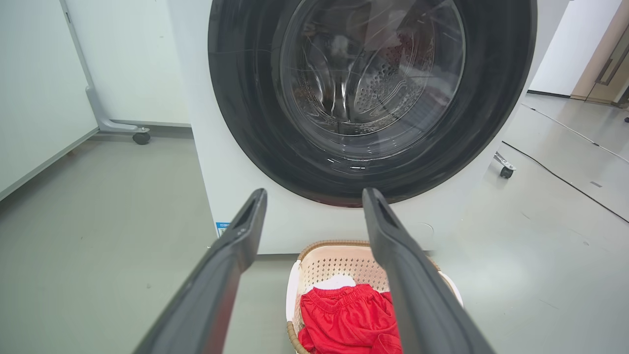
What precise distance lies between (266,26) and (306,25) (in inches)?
2.33

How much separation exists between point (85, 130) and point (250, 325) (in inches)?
46.82

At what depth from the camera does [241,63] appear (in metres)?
0.341

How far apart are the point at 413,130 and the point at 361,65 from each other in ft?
0.522

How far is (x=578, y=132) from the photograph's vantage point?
1783mm

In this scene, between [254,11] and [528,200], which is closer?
[254,11]

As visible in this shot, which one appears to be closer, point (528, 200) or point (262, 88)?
point (262, 88)

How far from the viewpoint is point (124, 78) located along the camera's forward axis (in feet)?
3.504

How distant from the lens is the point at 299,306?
0.467 meters

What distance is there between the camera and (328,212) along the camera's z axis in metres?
0.532

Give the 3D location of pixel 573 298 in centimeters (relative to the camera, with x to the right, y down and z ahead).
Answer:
(76.9, 36.0, 64.3)

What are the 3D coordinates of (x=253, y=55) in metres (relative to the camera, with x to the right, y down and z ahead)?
(-0.083, -0.166, 0.333)

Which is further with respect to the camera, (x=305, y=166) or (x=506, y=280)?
(x=506, y=280)

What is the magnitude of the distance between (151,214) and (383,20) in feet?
2.562

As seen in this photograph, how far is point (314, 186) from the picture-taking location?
1.504ft

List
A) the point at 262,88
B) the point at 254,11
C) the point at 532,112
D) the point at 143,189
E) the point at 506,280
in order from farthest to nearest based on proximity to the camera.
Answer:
the point at 532,112 → the point at 143,189 → the point at 506,280 → the point at 262,88 → the point at 254,11

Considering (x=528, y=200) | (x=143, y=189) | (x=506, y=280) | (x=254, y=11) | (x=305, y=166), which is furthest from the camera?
(x=528, y=200)

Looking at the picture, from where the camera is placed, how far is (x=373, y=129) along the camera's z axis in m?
0.480

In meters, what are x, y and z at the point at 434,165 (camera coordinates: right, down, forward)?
(0.232, -0.022, 0.461)

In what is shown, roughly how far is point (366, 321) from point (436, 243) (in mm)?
312

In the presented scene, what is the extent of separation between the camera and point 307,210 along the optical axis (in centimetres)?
52.8

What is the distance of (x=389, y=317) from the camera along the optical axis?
0.439 meters

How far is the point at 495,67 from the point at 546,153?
1532 mm
